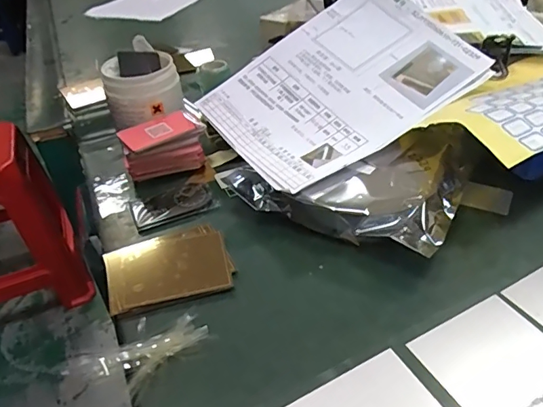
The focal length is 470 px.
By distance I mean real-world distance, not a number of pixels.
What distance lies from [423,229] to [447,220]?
29mm

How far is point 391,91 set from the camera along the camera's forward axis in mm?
534

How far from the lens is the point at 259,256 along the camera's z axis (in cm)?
45.5

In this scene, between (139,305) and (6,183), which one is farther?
(6,183)

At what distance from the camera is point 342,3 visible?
61.0 centimetres

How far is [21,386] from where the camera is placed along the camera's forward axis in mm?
1193

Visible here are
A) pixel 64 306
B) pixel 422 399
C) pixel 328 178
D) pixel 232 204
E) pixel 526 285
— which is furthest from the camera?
pixel 64 306

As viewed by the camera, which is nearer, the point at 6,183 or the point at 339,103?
the point at 339,103

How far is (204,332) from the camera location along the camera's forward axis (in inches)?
15.42

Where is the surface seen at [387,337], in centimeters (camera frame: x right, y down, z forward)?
(9.2, 10.7, 37.3)

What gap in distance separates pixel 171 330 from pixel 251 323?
0.07 m

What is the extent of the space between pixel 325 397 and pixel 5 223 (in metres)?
1.52

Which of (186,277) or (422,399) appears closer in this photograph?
(422,399)

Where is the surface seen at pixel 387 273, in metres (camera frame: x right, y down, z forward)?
(0.106, 0.063, 0.427)

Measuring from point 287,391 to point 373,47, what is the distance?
410mm

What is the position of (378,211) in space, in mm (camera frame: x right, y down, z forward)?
(101, 8, 440)

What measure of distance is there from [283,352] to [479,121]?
0.29 m

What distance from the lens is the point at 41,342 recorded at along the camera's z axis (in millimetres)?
1288

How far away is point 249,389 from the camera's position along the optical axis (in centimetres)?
34.8

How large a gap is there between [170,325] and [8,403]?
40.41 inches

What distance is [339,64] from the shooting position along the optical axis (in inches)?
22.24

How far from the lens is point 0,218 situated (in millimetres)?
1541

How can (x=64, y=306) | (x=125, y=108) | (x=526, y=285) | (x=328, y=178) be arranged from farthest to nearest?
(x=64, y=306)
(x=125, y=108)
(x=328, y=178)
(x=526, y=285)
